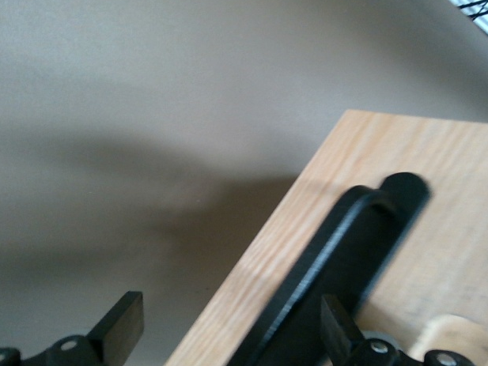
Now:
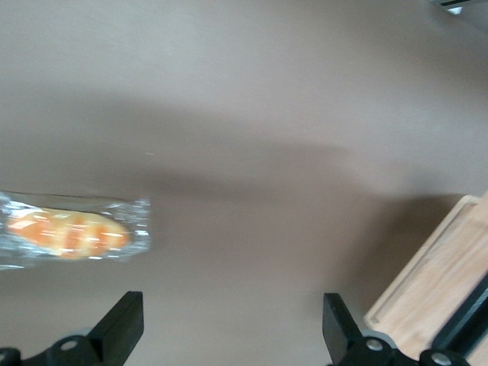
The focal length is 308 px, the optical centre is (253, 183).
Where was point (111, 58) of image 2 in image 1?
out of view
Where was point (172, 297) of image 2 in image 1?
out of view
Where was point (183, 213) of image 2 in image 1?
out of view
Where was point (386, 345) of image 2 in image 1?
on the gripper
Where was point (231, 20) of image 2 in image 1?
out of view
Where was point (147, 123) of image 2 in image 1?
out of view
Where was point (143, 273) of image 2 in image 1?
out of view
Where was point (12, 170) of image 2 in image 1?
out of view
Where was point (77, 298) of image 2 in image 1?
out of view
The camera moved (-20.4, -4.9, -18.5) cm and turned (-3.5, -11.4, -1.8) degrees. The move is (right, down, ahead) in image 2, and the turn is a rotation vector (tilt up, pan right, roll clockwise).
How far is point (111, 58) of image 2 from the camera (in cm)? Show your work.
Match in image 1: out of view, so can't triangulate
Depth ≈ 35.9 cm
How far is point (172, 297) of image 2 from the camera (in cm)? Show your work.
Match in image 1: out of view, so can't triangulate
Depth ≈ 48.9 cm
